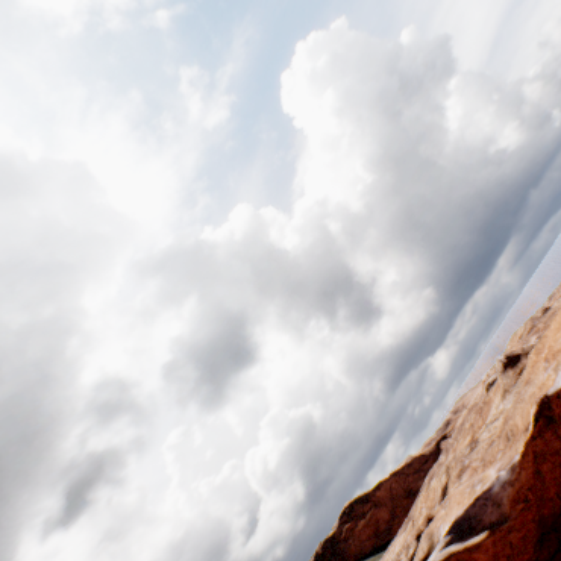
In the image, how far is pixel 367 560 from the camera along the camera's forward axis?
63.0 m

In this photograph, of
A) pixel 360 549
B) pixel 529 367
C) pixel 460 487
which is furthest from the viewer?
pixel 360 549

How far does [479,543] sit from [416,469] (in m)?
51.2

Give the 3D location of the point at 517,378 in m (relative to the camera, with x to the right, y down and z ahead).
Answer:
(23.56, 9.47, 47.91)

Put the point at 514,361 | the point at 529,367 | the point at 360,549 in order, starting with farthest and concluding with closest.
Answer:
the point at 360,549 → the point at 514,361 → the point at 529,367

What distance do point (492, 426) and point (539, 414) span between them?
37.2 feet

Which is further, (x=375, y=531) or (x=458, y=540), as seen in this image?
(x=375, y=531)

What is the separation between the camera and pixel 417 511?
4033 cm

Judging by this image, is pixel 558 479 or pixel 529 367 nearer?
pixel 558 479

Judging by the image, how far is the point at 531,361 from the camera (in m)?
36.5

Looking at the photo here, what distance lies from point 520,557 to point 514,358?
92.5ft

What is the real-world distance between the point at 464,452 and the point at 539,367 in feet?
29.5

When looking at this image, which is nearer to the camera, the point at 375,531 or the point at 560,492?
the point at 560,492

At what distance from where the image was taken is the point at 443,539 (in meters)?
26.2

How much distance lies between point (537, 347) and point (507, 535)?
1631 cm

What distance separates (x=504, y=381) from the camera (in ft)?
165

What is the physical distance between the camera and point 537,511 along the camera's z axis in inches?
1015

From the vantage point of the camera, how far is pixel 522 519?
2543 centimetres

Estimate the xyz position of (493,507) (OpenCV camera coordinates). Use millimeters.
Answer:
(11357, 11859, 26254)

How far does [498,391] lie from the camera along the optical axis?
177 feet

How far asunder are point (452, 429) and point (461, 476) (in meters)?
47.5

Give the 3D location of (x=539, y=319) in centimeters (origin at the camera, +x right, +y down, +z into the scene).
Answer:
(3678, 525, 6794)

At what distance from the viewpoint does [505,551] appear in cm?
2495
